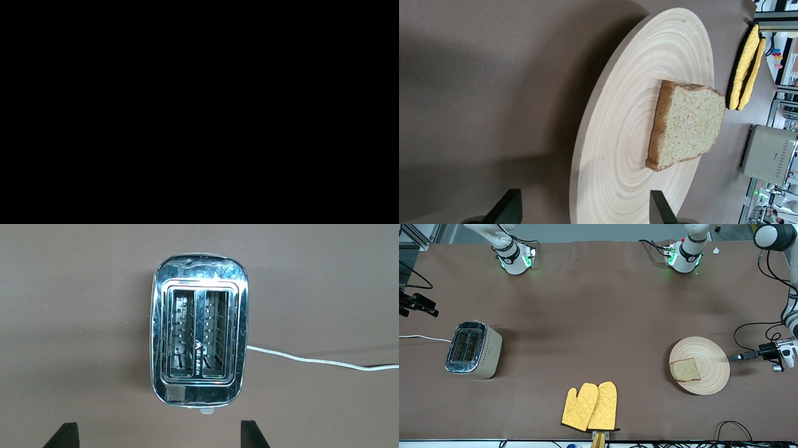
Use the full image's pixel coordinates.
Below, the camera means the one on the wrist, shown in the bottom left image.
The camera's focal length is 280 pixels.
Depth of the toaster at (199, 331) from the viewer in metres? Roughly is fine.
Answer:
0.44 m.
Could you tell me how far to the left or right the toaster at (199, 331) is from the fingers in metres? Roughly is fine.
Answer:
0.05 m right.
